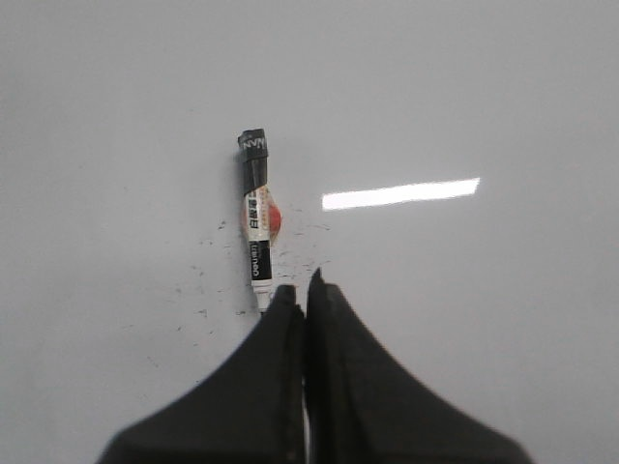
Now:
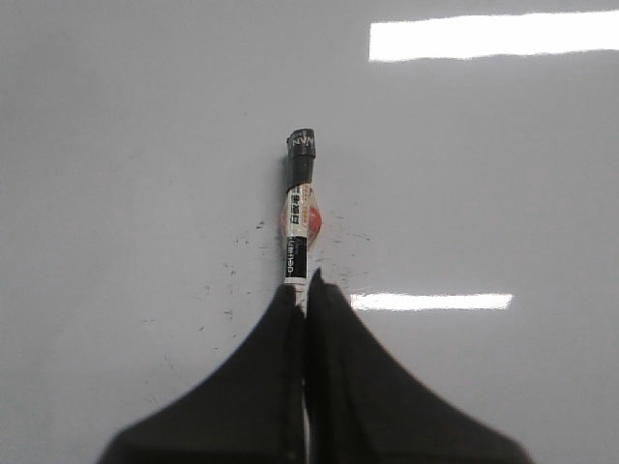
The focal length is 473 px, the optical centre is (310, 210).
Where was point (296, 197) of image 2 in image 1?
[253, 202]
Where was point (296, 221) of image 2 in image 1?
[256, 226]
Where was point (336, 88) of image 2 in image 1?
[283, 73]
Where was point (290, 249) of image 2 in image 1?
[254, 254]
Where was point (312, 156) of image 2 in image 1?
[265, 156]
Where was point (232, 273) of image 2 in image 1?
[201, 274]
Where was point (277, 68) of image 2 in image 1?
[219, 54]
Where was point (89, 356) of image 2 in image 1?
[77, 364]
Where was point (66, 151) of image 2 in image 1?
[11, 167]
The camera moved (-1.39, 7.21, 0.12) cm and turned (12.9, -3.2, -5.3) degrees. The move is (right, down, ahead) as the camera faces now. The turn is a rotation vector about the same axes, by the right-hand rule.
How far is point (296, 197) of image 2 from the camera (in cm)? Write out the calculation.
Same point in image 1: (253, 202)
Lens distortion: small
Without the rotation = (253, 202) rotated by (-12.9, 3.2, 5.3) degrees = (275, 305)
Disparity in y = 305 − 197 = 108 px
Pixels from centre = 305 − 210 = 95 px
Depth = (focal length × move down − pixels from centre × move ahead) ÷ disparity = (473 × 7.21 − 95 × 0.12) ÷ 108 = (3410.33 − 11.4) ÷ 108 = 3398.93 ÷ 108 = 31.5 cm
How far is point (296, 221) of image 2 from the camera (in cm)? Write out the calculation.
Same point in image 1: (256, 226)
Lens distortion: small
Without the rotation = (256, 226) rotated by (-12.9, 3.2, 5.3) degrees = (275, 331)
Disparity in y = 331 − 221 = 110 px
Pixels from centre = 331 − 210 = 121 px
Depth = (focal length × move down − pixels from centre × move ahead) ÷ disparity = (473 × 7.21 − 121 × 0.12) ÷ 110 = (3410.33 − 14.52) ÷ 110 = 3395.81 ÷ 110 = 30.9 cm
